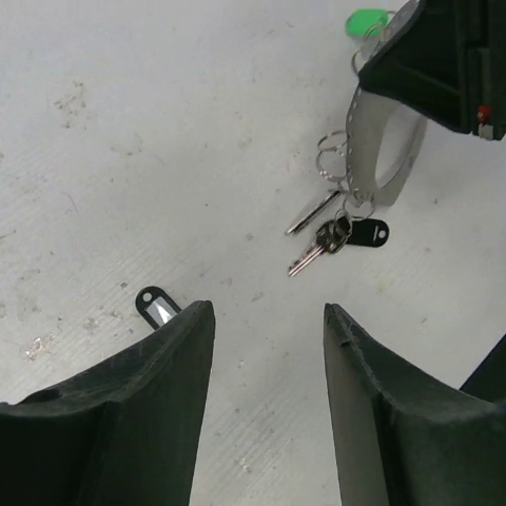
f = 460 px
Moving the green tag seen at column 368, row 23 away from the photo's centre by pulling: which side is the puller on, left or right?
right
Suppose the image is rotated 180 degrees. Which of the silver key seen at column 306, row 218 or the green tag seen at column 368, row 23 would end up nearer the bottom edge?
the green tag
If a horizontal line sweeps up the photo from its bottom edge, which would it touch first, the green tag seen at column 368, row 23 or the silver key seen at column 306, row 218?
the silver key
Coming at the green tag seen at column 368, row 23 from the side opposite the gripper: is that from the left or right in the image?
right
